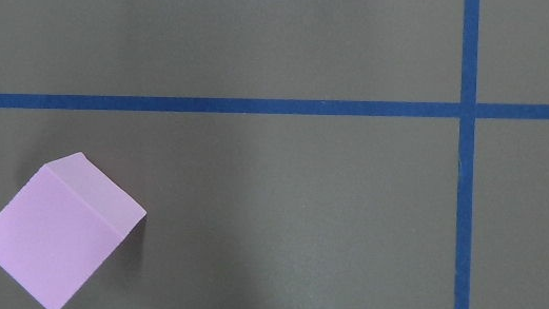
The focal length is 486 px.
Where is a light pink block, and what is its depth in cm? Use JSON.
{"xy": [60, 232], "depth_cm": 26.7}
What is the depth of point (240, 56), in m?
0.340
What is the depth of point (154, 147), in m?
0.344
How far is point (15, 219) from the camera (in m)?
0.269
